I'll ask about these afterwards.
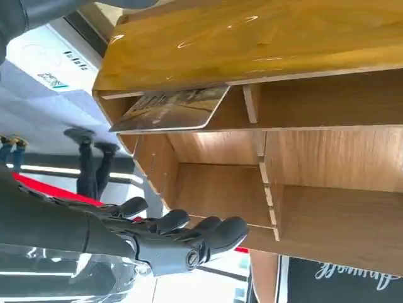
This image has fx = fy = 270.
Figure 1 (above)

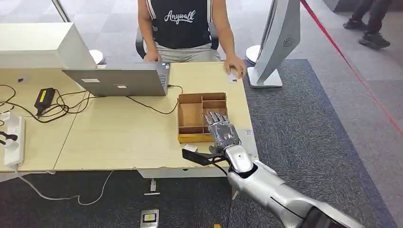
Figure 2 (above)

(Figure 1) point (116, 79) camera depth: 17.5cm
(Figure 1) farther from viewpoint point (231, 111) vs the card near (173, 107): point (231, 111)
